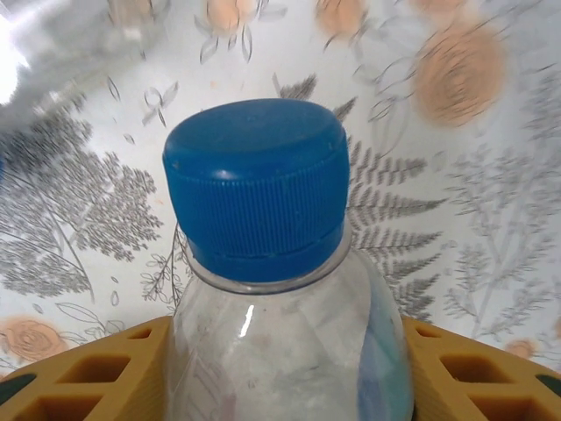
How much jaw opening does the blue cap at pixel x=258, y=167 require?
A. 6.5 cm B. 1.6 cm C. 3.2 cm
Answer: C
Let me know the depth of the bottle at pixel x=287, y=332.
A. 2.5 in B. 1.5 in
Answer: A
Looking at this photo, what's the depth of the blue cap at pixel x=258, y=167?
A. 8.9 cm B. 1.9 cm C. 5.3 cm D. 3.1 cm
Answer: C
